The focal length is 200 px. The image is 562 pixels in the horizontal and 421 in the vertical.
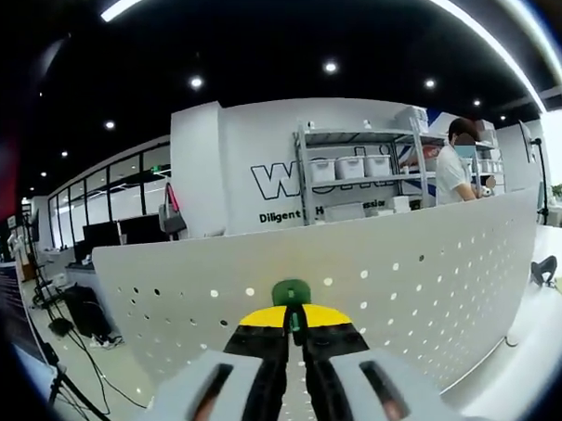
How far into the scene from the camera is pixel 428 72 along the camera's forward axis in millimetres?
1803

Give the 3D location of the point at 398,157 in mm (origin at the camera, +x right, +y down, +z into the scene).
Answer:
(1767, -816, 2500)

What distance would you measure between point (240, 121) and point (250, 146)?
0.412 metres

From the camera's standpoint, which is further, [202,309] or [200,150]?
[200,150]

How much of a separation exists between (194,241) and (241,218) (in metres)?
2.453

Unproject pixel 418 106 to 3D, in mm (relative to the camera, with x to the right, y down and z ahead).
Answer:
(2474, -1933, 2550)

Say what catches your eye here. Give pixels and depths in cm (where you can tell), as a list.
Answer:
- green hook (291, 294): 11.6 cm
- metal shelf rack (359, 176): 197.9 cm
- white perforated mounting plate (424, 283): 12.3 cm
- person (452, 167)

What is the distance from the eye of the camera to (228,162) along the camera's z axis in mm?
2490

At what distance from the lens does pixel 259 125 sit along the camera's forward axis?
2.472 metres

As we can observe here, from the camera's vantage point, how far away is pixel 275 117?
2469 millimetres

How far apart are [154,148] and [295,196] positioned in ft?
8.574

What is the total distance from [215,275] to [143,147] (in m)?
3.840

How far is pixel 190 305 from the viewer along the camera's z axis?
12.3 cm

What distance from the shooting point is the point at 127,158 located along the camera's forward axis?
282.4cm

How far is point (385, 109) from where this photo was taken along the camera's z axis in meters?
2.472

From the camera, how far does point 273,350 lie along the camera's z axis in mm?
61

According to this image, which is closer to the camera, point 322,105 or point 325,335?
point 325,335
